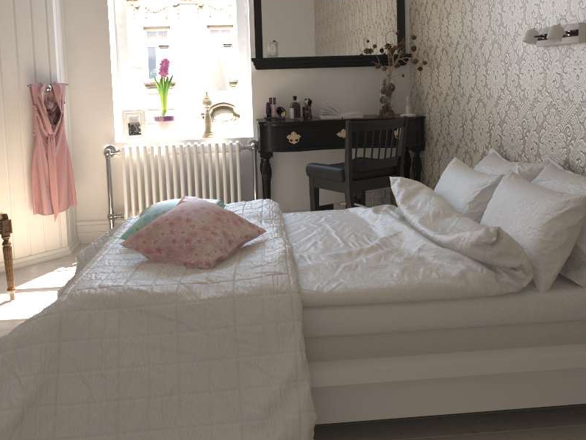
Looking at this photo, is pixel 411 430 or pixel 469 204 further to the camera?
pixel 469 204

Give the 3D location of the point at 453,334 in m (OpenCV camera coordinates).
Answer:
(0.48, 0.34, 1.99)

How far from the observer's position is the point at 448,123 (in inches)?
150

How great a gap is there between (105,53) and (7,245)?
1.56 meters

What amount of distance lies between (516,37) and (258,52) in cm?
201

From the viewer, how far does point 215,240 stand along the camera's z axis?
2.14 meters

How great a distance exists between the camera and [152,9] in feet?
14.7

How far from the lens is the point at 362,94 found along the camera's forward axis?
452 centimetres

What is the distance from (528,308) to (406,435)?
0.54 meters

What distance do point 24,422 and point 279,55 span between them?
10.4 feet

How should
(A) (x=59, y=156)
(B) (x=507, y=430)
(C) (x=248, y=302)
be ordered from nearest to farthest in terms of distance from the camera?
1. (C) (x=248, y=302)
2. (B) (x=507, y=430)
3. (A) (x=59, y=156)

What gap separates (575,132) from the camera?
7.93 feet

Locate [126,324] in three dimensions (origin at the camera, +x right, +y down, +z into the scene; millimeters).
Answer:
(-466, 288, 1866)

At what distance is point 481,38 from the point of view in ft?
10.5

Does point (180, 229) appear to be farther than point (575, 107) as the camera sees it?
No

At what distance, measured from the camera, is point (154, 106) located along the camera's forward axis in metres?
4.64

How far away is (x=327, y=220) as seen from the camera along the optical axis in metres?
2.84

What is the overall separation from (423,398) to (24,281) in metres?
2.59

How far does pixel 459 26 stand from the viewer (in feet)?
11.5

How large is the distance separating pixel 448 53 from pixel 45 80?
247 centimetres

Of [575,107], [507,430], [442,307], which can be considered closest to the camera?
[442,307]

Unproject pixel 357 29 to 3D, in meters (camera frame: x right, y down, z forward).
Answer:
(0.45, -1.32, 4.41)

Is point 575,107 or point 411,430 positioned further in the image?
point 575,107
